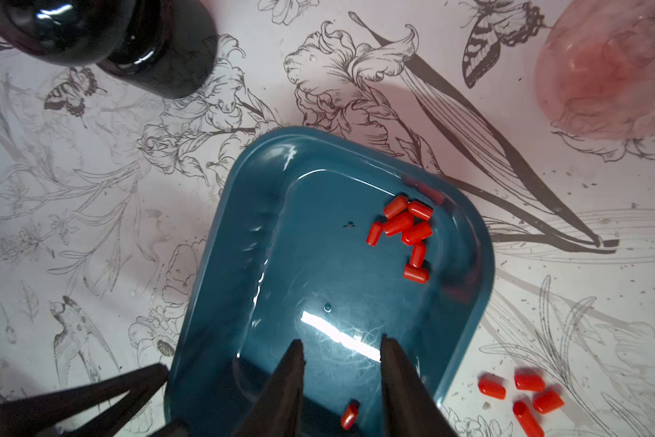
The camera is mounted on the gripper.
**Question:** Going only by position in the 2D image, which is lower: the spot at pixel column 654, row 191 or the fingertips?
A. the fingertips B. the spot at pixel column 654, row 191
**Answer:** A

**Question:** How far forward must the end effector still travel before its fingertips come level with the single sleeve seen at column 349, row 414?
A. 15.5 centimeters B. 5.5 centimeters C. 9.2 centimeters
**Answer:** B

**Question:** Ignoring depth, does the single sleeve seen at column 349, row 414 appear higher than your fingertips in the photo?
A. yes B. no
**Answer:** B

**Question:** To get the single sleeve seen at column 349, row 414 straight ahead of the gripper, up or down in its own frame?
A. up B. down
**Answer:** B

